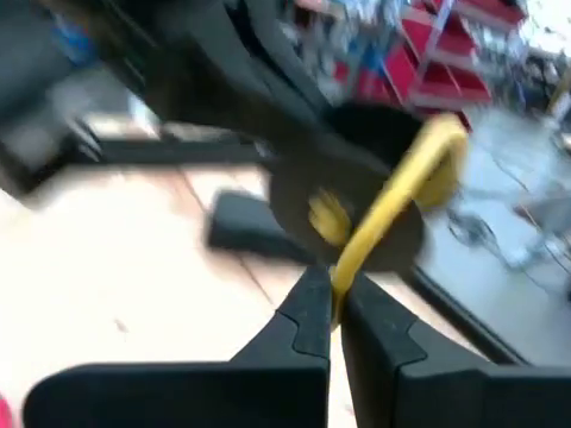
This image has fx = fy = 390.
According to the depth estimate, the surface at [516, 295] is 1.98 meters from the camera.
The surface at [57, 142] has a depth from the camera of 0.13 meters.
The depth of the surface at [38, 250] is 0.36 meters.
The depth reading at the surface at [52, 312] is 0.31 meters.
